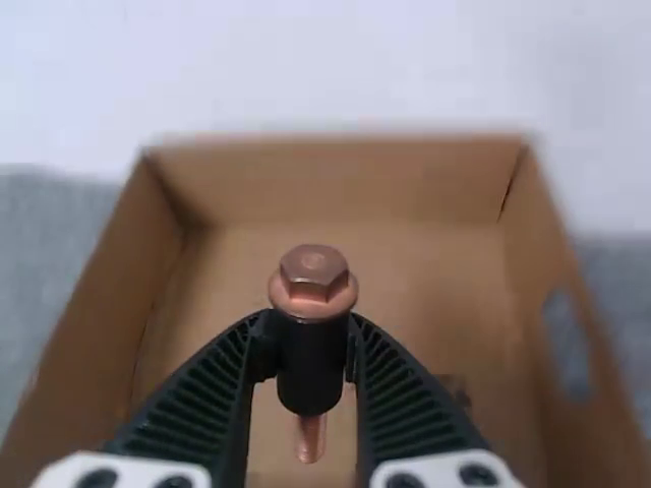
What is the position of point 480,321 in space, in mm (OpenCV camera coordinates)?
(72, 38, 227)

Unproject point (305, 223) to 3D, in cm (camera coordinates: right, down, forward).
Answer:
(-1.7, -1.2, 26.8)

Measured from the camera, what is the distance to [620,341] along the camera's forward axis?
218 millimetres

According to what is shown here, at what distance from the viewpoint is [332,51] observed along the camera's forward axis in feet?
0.694

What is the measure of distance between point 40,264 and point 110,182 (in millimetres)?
69

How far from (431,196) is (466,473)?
0.196 m

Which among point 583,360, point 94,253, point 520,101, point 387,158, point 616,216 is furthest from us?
point 616,216

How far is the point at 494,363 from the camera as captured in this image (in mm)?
214

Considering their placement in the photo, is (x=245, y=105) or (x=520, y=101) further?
(x=245, y=105)

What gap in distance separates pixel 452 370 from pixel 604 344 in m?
0.072

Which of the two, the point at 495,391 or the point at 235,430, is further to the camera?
the point at 495,391

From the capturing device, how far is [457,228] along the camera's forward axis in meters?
0.263

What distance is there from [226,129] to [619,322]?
0.749 ft

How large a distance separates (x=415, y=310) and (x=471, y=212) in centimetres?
7.2

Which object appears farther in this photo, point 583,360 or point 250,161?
point 250,161

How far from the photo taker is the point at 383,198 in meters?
0.257

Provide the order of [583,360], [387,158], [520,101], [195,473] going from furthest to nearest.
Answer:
[387,158] → [520,101] → [583,360] → [195,473]

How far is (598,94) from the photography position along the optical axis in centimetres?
20.5

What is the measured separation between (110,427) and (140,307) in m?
0.056

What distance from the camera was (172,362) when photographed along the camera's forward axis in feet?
0.727

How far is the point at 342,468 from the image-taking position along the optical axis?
19.0 cm

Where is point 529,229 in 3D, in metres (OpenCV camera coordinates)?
(0.094, -0.007, 0.222)

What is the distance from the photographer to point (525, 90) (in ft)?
0.688
